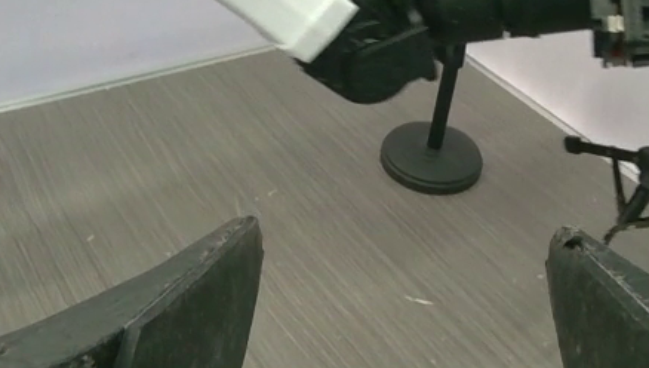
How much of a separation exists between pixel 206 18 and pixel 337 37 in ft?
1.76

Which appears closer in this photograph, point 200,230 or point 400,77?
point 400,77

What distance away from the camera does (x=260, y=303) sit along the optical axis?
547 mm

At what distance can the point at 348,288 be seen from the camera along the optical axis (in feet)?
1.84

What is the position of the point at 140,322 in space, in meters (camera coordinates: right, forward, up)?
(-0.024, 0.092, -0.019)

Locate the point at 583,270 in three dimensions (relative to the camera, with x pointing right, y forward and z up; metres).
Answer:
(0.048, 0.114, -0.016)

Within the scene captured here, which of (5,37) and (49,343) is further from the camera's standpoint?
(5,37)

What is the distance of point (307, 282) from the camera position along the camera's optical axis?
566 millimetres

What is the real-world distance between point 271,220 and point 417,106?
0.27 meters

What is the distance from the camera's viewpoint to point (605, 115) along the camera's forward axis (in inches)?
29.35

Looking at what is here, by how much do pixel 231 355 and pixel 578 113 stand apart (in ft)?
2.43

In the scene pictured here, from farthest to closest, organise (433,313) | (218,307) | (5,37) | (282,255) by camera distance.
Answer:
1. (5,37)
2. (282,255)
3. (433,313)
4. (218,307)

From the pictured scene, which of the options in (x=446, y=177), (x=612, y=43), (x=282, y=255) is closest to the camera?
(x=612, y=43)

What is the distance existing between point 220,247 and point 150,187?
0.54 meters

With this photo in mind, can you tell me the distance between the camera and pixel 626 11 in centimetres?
34.4

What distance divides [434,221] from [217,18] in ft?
1.43

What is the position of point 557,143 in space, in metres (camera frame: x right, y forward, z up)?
(0.281, 0.740, 0.049)

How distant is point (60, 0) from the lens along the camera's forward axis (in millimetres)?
762

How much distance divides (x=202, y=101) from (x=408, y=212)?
282 millimetres

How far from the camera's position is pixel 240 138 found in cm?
71.0

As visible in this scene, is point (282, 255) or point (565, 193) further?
point (565, 193)

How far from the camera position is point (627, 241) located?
0.63 metres

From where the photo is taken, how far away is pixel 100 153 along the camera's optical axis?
67.7cm
